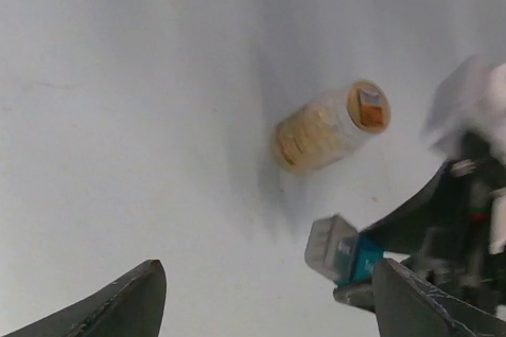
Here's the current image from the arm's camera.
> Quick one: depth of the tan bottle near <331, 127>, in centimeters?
About 31.0 cm from the camera.
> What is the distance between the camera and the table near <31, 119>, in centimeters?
Roughly 28.5 cm.
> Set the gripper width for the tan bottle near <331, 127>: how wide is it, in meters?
Somewhere near 0.046 m.
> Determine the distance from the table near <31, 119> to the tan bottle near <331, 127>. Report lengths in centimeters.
It's about 19.3 cm.
